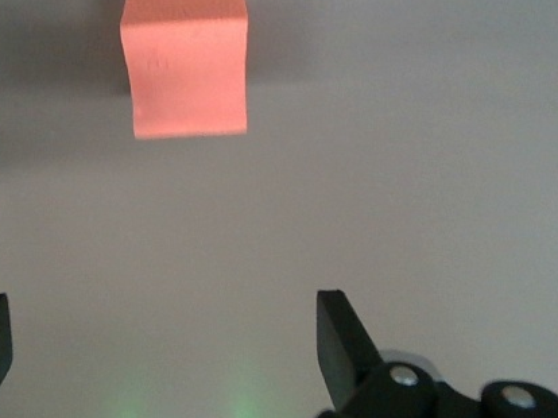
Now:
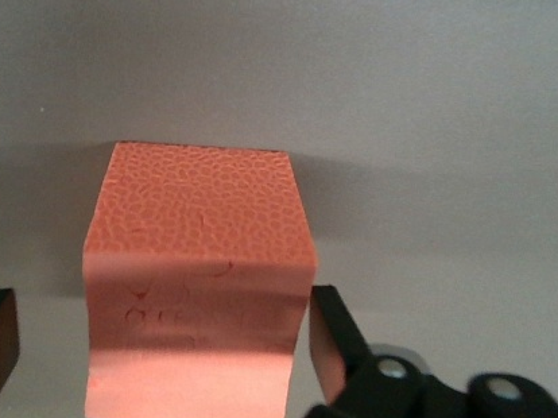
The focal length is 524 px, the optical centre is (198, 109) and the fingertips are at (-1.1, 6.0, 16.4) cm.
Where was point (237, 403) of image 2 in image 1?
[218, 114]
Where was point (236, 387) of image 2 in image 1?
[215, 104]
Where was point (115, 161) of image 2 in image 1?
out of view
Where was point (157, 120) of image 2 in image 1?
out of view
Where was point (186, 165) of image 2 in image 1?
out of view
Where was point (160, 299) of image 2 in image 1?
[165, 52]
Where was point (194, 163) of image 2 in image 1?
out of view
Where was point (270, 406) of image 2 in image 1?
[237, 113]
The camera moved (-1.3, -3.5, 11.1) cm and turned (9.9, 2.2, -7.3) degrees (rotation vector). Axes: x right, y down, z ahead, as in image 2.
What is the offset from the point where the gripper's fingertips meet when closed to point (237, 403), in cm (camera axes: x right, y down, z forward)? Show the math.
Same point in image 1: (218, 114)
Lens distortion: small
Without the rotation = (218, 114) rotated by (-9.9, -2.2, 7.3) degrees = (191, 207)
Disparity in y = 207 − 403 = -196 px
Pixels from centre = 207 − 109 = 98 px
Depth = (focal length × move down − pixels from centre × move ahead) / disparity = (524 × (-3.5) − 98 × 11.1) / (-196) = (-1834 − 1087.8) / (-196) = -2921.8 / (-196) = 14.9 cm
Right of the camera = (x − centre x) × depth / focal length = (237 − 198) × 14.9 / 524 = 1.1 cm
Down from the camera = (y − centre y) × depth / focal length = (403 − 109) × 14.9 / 524 = 8.4 cm
Offset = (right, down, depth) − fingertips = (1.1, 8.4, 14.9) − (-1.1, 6.0, 16.4) = (2.2, 2.4, -1.5) cm
Between the fingers? no
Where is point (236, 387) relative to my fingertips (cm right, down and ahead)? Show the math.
Same point in image 1: (215, 104)
Lens distortion: small
Without the rotation = (215, 104) rotated by (-9.9, -2.2, 7.3) degrees = (190, 196)
Disparity in y = 196 − 387 = -191 px
Pixels from centre = 196 − 109 = 87 px
Depth = (focal length × move down − pixels from centre × move ahead) / disparity = (524 × (-3.5) − 87 × 11.1) / (-191) = (-1834 − 965.7) / (-191) = -2799.7 / (-191) = 14.7 cm
Right of the camera = (x − centre x) × depth / focal length = (236 − 198) × 14.7 / 524 = 1.1 cm
Down from the camera = (y − centre y) × depth / focal length = (387 − 109) × 14.7 / 524 = 7.8 cm
Offset = (right, down, depth) − fingertips = (1.1, 7.8, 14.7) − (-1.1, 6.0, 16.4) = (2.2, 1.8, -1.7) cm
Between the fingers? maybe
